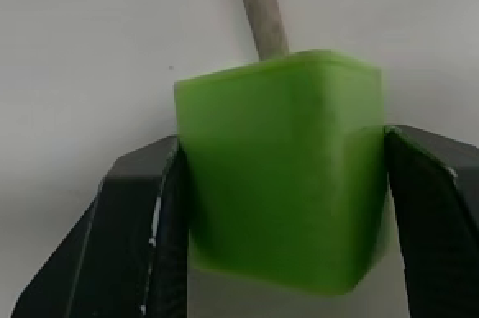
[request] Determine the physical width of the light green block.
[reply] ~2.8 cm.
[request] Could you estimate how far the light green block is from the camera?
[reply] ~8.4 cm.
